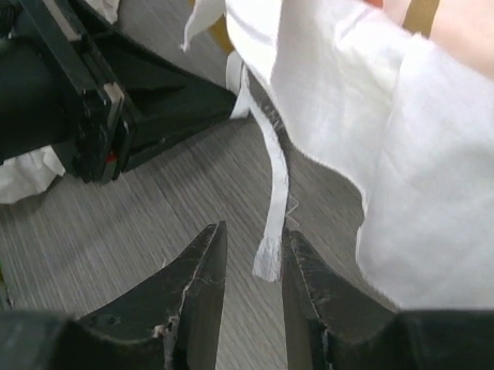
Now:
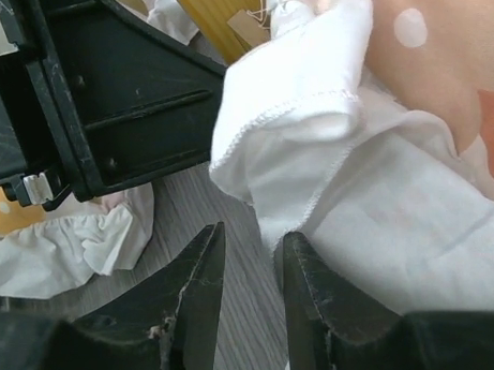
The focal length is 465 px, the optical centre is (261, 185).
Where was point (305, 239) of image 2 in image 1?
on the gripper
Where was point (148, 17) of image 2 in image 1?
out of view
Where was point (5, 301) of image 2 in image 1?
out of view
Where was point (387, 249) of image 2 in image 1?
[297, 46]
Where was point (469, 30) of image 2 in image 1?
out of view
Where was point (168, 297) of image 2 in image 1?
on the gripper
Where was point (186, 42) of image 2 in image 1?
out of view
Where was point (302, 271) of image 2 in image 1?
on the gripper
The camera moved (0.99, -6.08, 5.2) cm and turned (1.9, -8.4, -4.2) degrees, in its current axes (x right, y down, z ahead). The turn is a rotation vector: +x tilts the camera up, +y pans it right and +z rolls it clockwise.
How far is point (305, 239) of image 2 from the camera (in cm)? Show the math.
Match in image 1: it moves with the camera, so can't triangulate
Estimated depth ≈ 13.0 cm
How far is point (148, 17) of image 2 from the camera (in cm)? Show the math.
Match in image 1: out of view, so can't triangulate
Estimated depth ≈ 35.2 cm
